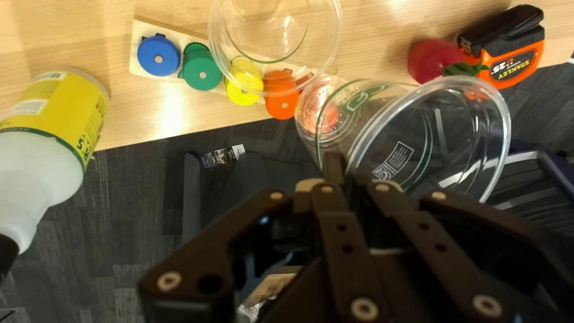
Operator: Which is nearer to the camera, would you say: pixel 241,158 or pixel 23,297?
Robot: pixel 241,158
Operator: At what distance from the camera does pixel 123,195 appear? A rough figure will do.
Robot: 1.4m
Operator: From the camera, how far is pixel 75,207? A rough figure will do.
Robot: 1.4m
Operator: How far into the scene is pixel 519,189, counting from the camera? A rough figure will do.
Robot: 1.5m
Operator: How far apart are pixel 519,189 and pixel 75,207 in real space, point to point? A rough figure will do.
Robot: 2.0m
